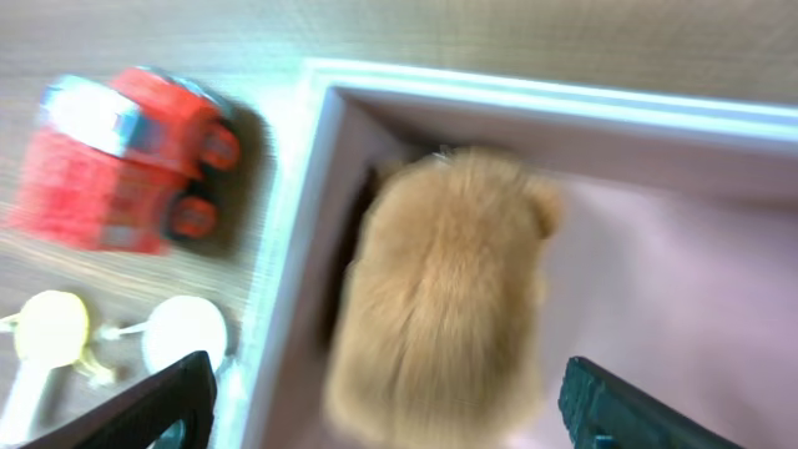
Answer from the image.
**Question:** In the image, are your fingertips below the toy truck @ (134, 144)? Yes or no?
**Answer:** Yes.

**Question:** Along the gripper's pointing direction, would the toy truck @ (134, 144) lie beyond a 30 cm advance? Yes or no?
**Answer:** No.

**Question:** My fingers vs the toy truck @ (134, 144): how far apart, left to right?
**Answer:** Measured left/right from the fingertips, the toy truck @ (134, 144) sits 12.7 cm to the left.

